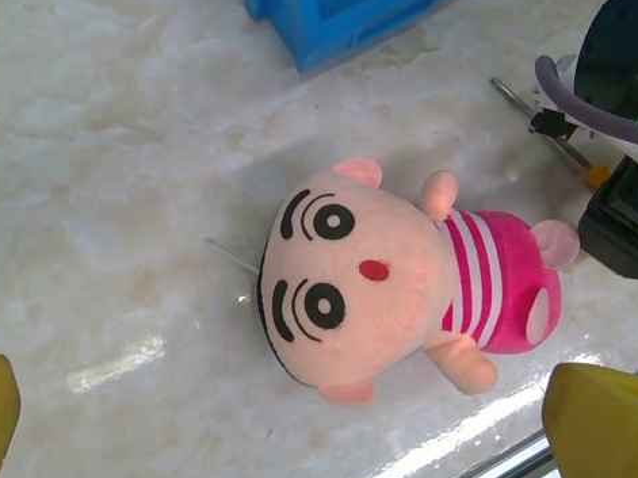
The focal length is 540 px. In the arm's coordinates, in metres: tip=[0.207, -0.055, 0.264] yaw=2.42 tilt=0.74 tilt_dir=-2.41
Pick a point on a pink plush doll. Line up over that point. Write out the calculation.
Pink plush doll: at (371, 279)
Going straight down, the gripper lands at: (236, 354)
Error right in the picture ≈ 0.062 m
Error up in the picture ≈ 0.039 m
Picture right, in the arm's axes = (cos(yaw), sin(yaw)) = (cos(2.42), sin(2.42)) = (-0.751, 0.661)
Picture up, in the arm's axes = (-sin(yaw), cos(yaw)) = (-0.661, -0.751)
Move = error right × picture right + error up × picture up = 0.062 × (-0.751, 0.661) + 0.039 × (-0.661, -0.751) = (-0.072, 0.012) m
New position = tip + move = (0.207, -0.055) + (-0.072, 0.012) = (0.135, -0.043) m
Length of the move = √((-0.072)² + 0.012²) = 0.073 m
Lined up to begin with (within 0.02 m)? 0.073 ≥ 0.02, so no
